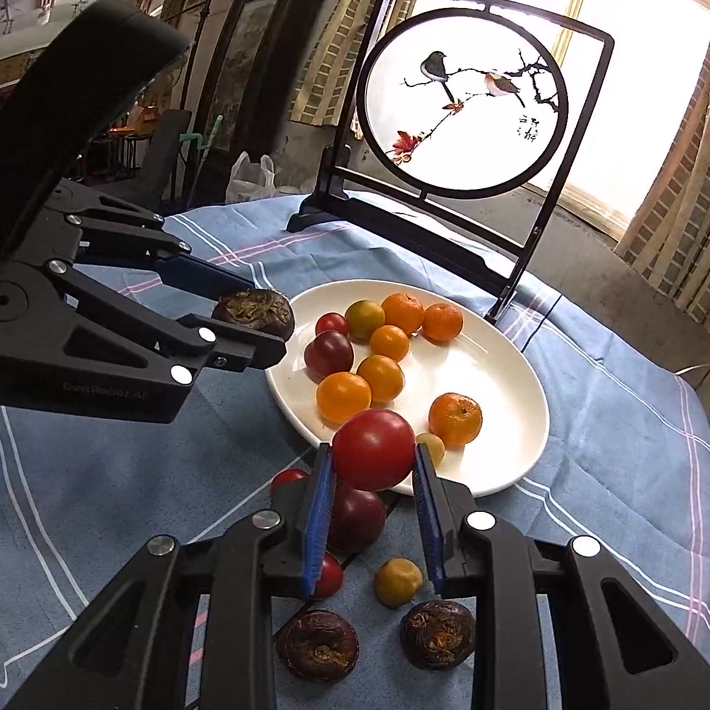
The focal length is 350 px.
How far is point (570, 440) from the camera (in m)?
0.323
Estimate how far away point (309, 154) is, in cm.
132.6
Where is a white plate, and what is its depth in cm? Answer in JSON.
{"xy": [481, 366], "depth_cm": 35.8}
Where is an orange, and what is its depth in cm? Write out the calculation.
Pixel: (342, 394)
Opposite edges: (318, 409), (366, 381)
Size in pixels = √((366 - 318)² + (409 - 381)²) = 56 px
Physical size ≈ 3.9 cm
Distance = focal length · physical size / size in pixels = 350 · 3.9 / 56 = 24.4 cm
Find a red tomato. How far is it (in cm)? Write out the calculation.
Pixel: (373, 446)
Opposite edges: (332, 450), (414, 450)
Size in pixels = 414 - 332 = 82 px
Physical size ≈ 2.7 cm
Distance = focal length · physical size / size in pixels = 350 · 2.7 / 82 = 11.5 cm
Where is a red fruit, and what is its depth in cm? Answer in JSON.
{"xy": [358, 513], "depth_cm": 17.9}
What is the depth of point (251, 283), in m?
0.180
